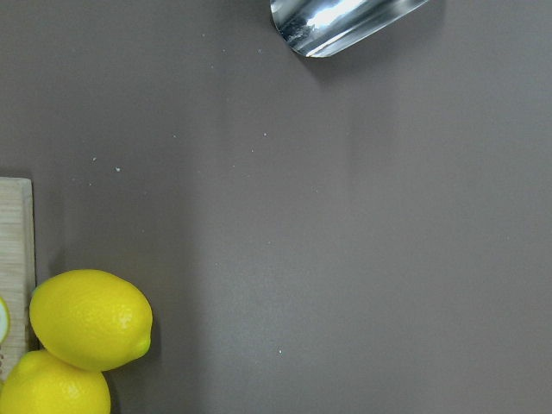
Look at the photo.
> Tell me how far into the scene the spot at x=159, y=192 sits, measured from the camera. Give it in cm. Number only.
32.0
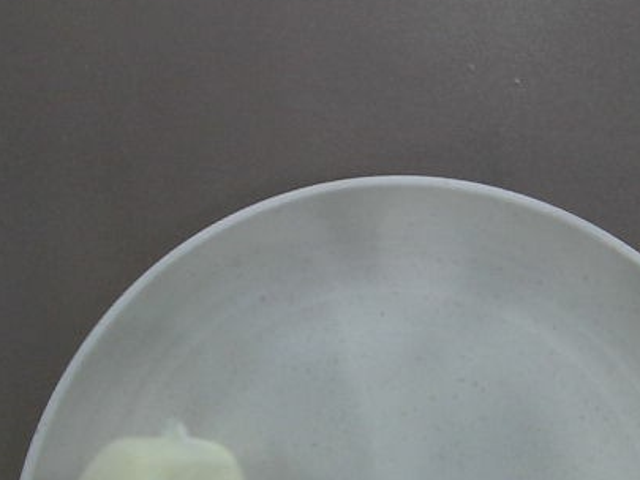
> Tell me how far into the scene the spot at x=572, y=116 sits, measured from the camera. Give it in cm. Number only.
22.9
